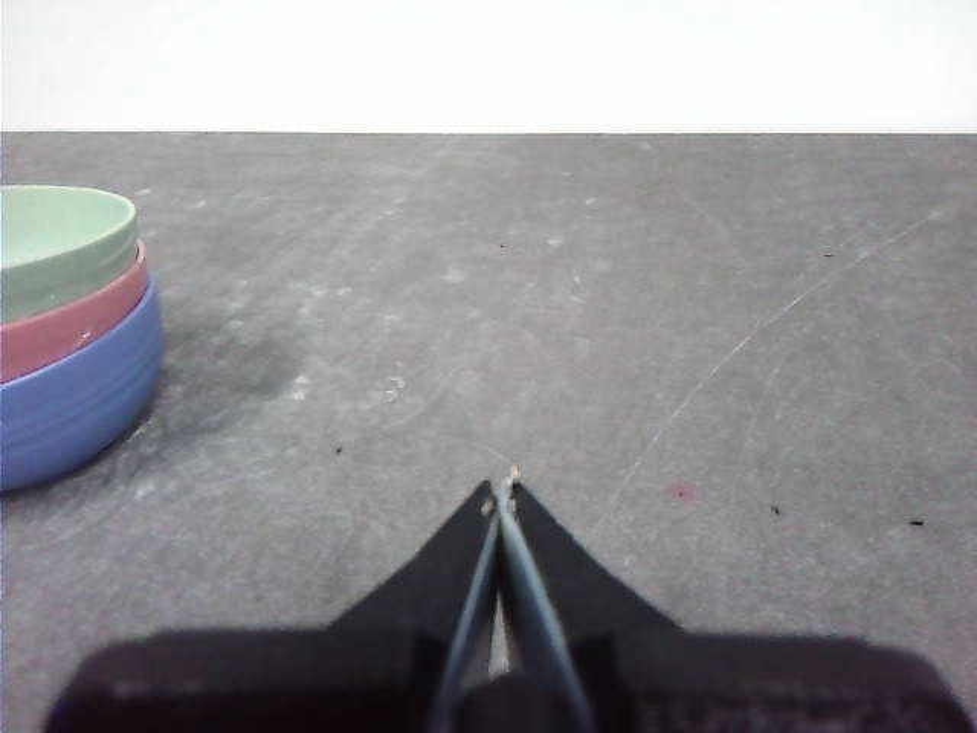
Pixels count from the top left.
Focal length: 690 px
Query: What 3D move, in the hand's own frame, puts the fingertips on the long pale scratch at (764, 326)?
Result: 0.152 m to the right / 0.051 m down / 0.263 m forward
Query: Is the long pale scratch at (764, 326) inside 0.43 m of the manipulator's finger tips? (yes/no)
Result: Yes
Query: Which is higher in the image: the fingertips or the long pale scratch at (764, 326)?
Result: The long pale scratch at (764, 326)
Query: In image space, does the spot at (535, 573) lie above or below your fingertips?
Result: Below
